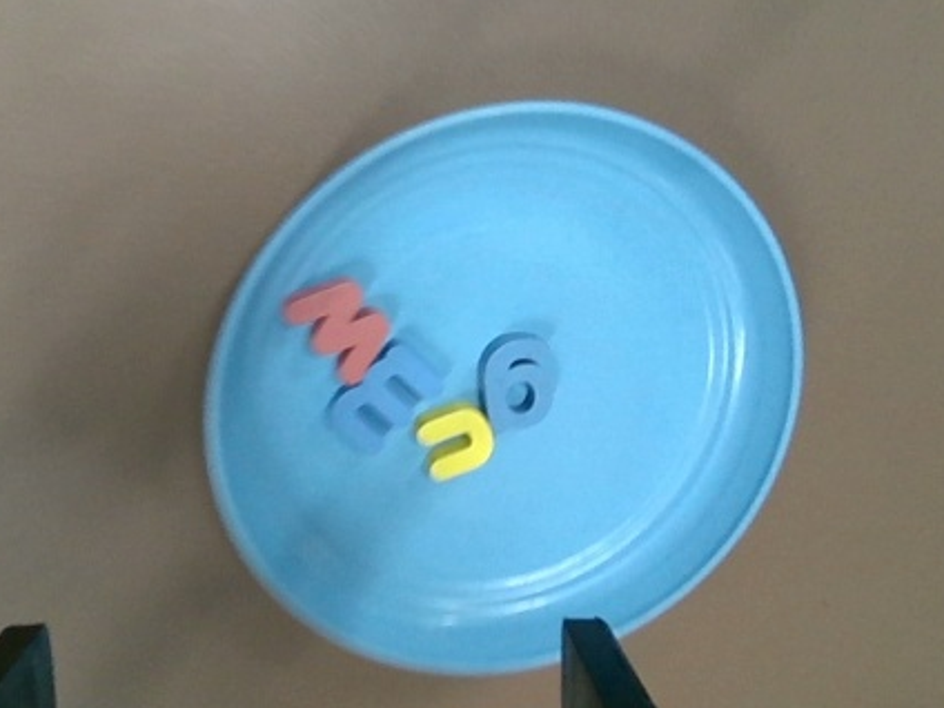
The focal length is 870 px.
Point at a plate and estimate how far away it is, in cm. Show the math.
Pixel: (664, 283)
Edge pixels: (216, 502), (789, 273)
Size in the image = √((789 − 216)² + (502 − 273)²) = 617 px
Actual size ≈ 19.7 cm
Depth = focal length × actual size ÷ size in the image = 870 × 19.7 ÷ 617 = 27.8 cm
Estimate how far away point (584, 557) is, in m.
0.316
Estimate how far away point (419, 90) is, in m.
0.267
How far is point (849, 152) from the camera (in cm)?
29.3
